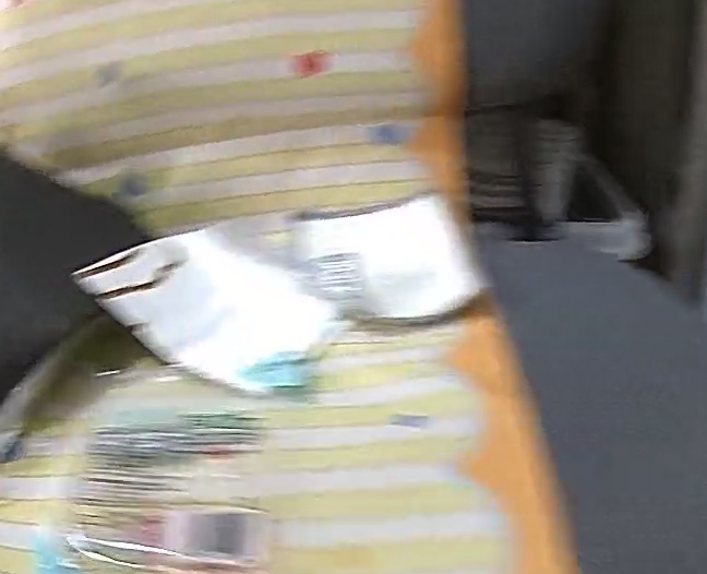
1. Need depth of pixel (446,32) from the camera. Reply in plain English.
Pixel (446,32) appears at a camera distance of 39.9 centimetres.
2. Report the depth difference of pixel (399,110) with respect to pixel (650,428). Reply in plain English.
The front-to-back separation from pixel (650,428) back to pixel (399,110) is 17.2 centimetres.
3. distance camera pixel (445,473)
Reply in plain English.
From the lens, pixel (445,473) is about 24.5 centimetres away.
